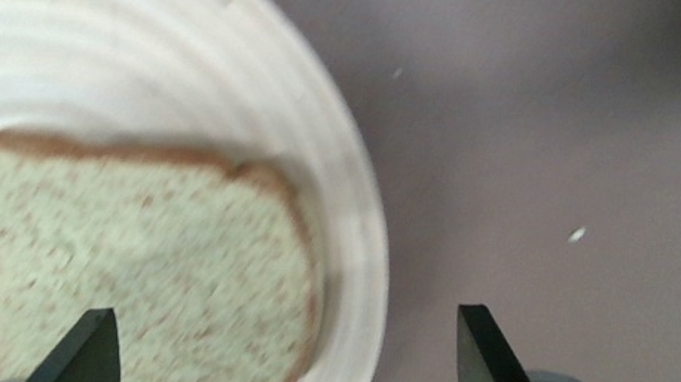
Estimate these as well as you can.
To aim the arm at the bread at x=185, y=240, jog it 0.044m to the left and 0.001m up.
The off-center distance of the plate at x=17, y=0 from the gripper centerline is 0.105m to the left.
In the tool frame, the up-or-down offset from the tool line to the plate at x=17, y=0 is 0.094m up.
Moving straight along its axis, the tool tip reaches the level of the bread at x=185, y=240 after 0.063m.
